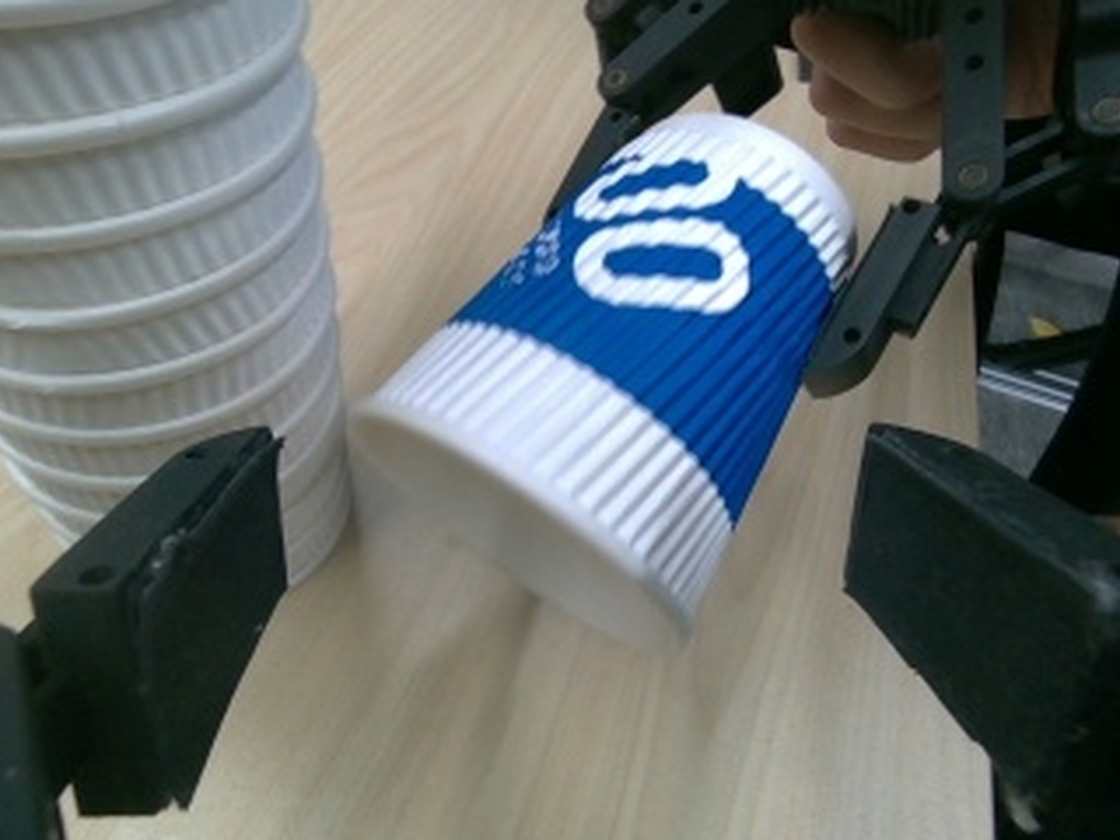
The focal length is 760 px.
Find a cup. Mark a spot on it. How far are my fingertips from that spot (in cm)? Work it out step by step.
Where the fingertips would meet: pixel (558, 470), depth: about 11.4 cm
Cup: pixel (572, 425), depth: about 11.8 cm
Forward = object depth - fingertip depth = 11.8 - 11.4 = 0.4 cm
Right of the fingertips: about 0.2 cm
Down from the fingertips: about -0.7 cm
Total distance = sqrt(forward^2 + right^2 + down^2) = sqrt(0.4^2 + 0.2^2 + (-0.7)^2) = 0.8 cm
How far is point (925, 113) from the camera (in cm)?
19.3
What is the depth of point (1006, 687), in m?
0.068
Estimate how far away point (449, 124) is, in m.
0.365
